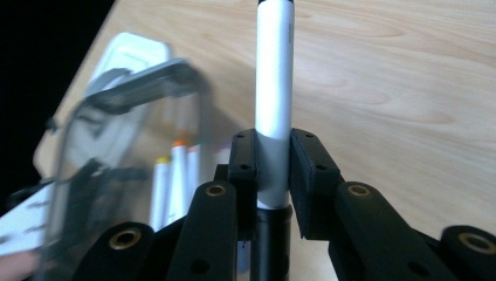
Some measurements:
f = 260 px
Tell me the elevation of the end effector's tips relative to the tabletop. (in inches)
The tool tip's height over the tabletop is 5.7 in.
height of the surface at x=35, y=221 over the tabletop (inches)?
Relative to the tabletop, the height of the surface at x=35, y=221 is 4.8 in.
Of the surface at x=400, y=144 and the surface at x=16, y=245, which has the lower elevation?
The one that's lower is the surface at x=400, y=144.
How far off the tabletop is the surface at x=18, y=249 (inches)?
The surface at x=18, y=249 is 5.0 in above the tabletop.
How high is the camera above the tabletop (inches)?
The camera is 9.7 in above the tabletop.
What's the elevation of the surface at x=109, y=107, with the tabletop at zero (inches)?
Measured up from the tabletop, the surface at x=109, y=107 is at 4.4 in.
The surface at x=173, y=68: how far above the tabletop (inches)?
The surface at x=173, y=68 is 5.0 in above the tabletop.
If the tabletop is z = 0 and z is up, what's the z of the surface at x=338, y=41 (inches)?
Measured up from the tabletop, the surface at x=338, y=41 is at 0.0 in.
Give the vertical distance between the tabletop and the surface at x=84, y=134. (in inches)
The surface at x=84, y=134 is 4.5 in above the tabletop.
